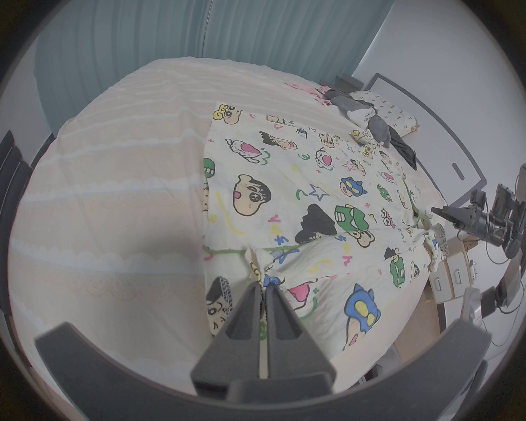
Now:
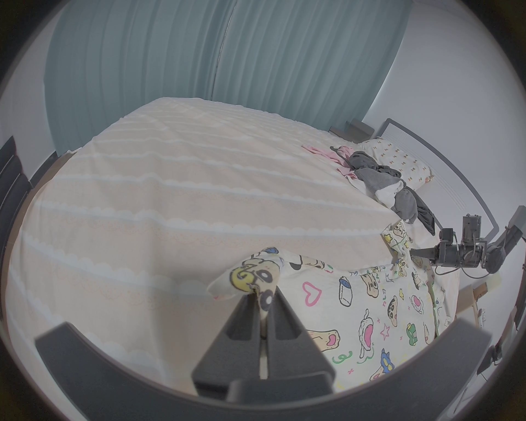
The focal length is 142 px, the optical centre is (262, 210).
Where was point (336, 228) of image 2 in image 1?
[303, 116]
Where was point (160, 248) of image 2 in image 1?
[187, 106]
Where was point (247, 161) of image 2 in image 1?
[238, 84]
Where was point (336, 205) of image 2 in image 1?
[307, 109]
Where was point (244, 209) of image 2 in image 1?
[237, 98]
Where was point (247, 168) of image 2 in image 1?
[238, 86]
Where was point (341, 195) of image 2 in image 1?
[313, 107]
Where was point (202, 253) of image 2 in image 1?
[212, 107]
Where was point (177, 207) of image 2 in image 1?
[195, 96]
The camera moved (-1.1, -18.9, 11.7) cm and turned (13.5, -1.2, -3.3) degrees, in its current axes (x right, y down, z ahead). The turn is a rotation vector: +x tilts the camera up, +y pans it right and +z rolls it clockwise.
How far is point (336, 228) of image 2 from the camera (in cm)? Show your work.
Match in image 1: (303, 116)
Lens distortion: too large to triangulate
Estimated depth ≈ 24.3 cm
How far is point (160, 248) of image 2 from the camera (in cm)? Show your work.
Match in image 1: (187, 106)
Lens distortion: too large to triangulate
Estimated depth ≈ 13.4 cm
